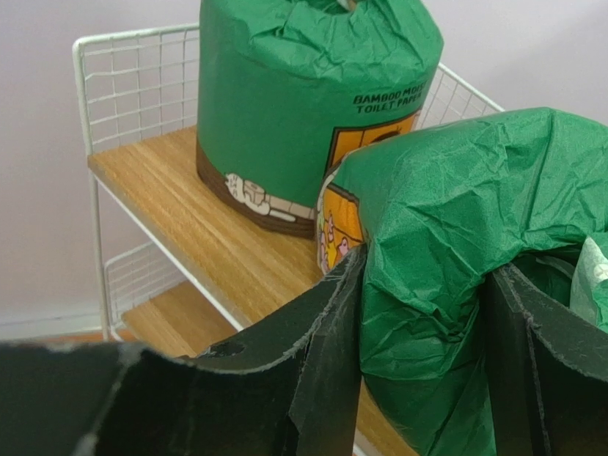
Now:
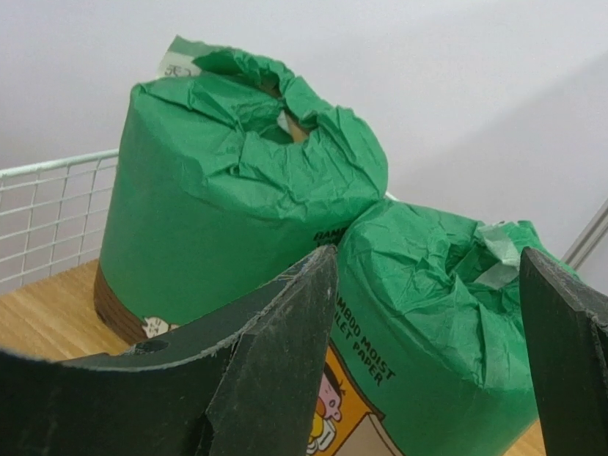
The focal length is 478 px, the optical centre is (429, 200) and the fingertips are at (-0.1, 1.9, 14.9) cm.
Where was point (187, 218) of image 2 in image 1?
[242, 78]
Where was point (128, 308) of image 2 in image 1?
[215, 166]
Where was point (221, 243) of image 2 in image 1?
[271, 100]
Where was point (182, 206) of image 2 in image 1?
[238, 66]
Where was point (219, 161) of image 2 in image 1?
[266, 24]
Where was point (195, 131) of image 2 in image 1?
[251, 0]
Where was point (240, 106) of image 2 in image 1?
out of view
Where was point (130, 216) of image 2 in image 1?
[209, 82]
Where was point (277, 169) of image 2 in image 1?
[319, 33]
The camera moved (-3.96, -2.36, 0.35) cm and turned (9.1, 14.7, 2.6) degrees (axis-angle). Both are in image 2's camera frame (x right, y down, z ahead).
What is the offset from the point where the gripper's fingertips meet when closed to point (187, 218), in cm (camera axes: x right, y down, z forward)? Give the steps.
Match in image 1: (242, 78)
Lens distortion: small
With the camera's turn undone = (242, 78) rotated by (-9.1, -14.7, -2.6) degrees = (85, 157)
Shift in x = 85 - 187 = -102 px
Pixels from centre = 85 - 429 = -344 px
Depth = (focal length × move right - pixels from centre × move ahead) / shift = (478 × (-3.96) - (-344) × 0.35) / (-102) = (-1892.88 - (-120.4)) / (-102) = -1772.48 / (-102) = 17.4 cm
Right of the camera = (x - centre x) × depth / focal length = (187 - 429) × 17.4 / 478 = -8.8 cm
Down from the camera = (y - centre y) × depth / focal length = (218 - 200) × 17.4 / 478 = 0.7 cm
From the fingertips = (right, down, depth) - fingertips = (-8.8, 0.7, 17.4) - (-0.1, 1.9, 14.9) = (-8.7, -1.2, 2.5) cm
Would closing now pinch that exact spot? no
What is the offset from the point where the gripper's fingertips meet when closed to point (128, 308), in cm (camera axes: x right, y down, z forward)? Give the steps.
Match in image 1: (215, 166)
Lens distortion: small
With the camera's turn undone = (215, 166) rotated by (-9.1, -14.7, -2.6) degrees = (43, 258)
Shift in x = 43 - 128 = -85 px
Pixels from centre = 43 - 429 = -386 px
Depth = (focal length × move right - pixels from centre × move ahead) / shift = (478 × (-3.96) - (-386) × 0.35) / (-85) = (-1892.88 - (-135.1)) / (-85) = -1757.78 / (-85) = 20.7 cm
Right of the camera ≈ -13.2 cm
Down from the camera ≈ 4.7 cm
From the fingertips = (right, down, depth) - fingertips = (-13.2, 4.7, 20.7) - (-0.1, 1.9, 14.9) = (-13.1, 2.8, 5.8) cm
Would closing now pinch that exact spot? no
